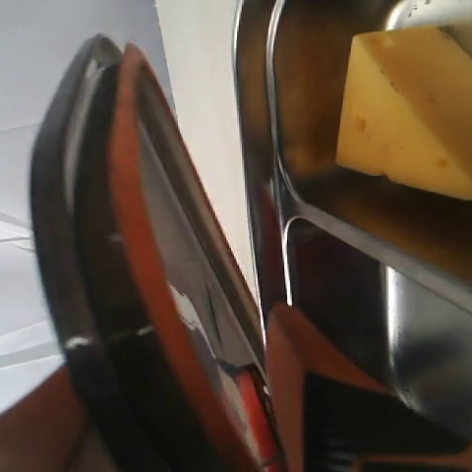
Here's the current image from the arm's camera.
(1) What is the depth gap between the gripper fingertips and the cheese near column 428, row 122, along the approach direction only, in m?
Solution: Close to 0.040 meters.
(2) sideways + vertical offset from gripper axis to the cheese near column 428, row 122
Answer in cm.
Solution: Move 6.4 centimeters to the right and 4.7 centimeters up.
